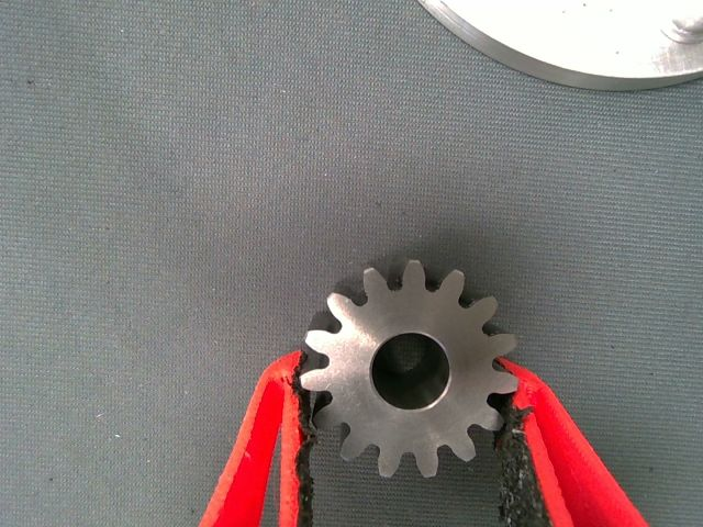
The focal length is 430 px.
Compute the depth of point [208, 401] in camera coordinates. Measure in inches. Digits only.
3.9
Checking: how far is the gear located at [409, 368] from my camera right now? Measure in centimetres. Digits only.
9.4
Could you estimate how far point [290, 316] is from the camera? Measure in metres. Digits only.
0.099
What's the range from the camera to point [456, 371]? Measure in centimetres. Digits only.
8.3
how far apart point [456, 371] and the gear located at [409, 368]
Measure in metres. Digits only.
0.014
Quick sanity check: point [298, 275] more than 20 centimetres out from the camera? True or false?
false
